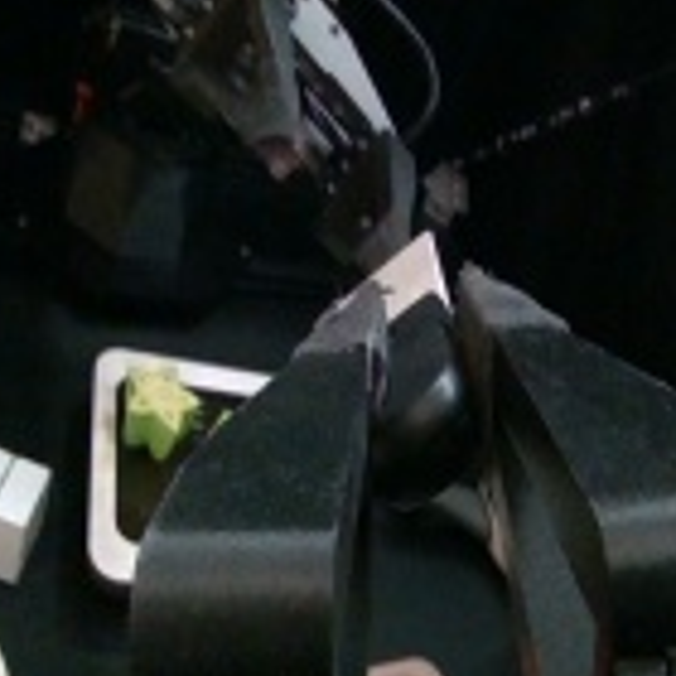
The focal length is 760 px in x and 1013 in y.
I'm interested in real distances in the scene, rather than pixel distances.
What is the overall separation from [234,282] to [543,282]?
0.29m

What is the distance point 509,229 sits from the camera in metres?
0.72

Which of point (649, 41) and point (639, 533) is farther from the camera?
point (649, 41)

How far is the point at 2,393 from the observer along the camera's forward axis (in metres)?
0.49

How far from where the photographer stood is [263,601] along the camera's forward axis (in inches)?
2.93

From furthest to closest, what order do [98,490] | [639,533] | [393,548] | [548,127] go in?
[548,127], [393,548], [98,490], [639,533]

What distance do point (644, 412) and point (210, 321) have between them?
1.710ft

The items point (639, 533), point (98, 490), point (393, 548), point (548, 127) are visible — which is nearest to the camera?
point (639, 533)

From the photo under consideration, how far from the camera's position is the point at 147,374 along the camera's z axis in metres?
0.47

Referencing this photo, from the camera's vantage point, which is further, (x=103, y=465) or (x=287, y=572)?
(x=103, y=465)

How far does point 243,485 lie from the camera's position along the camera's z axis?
85 millimetres

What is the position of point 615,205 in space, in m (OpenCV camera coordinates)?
(0.241, -0.086, 0.639)

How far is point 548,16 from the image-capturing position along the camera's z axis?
2.169 feet

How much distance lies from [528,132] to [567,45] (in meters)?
0.07

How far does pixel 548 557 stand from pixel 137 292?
0.46m

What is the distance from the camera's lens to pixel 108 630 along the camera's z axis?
0.43 metres

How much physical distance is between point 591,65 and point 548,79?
46mm

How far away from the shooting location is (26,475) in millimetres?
423

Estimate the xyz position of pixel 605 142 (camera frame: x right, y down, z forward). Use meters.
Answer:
(0.233, -0.127, 0.637)

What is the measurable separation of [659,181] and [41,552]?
496mm

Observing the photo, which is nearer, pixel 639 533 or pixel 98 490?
pixel 639 533

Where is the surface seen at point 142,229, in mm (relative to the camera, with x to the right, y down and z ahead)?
(-133, -56, 522)

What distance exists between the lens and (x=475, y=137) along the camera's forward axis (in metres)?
0.69
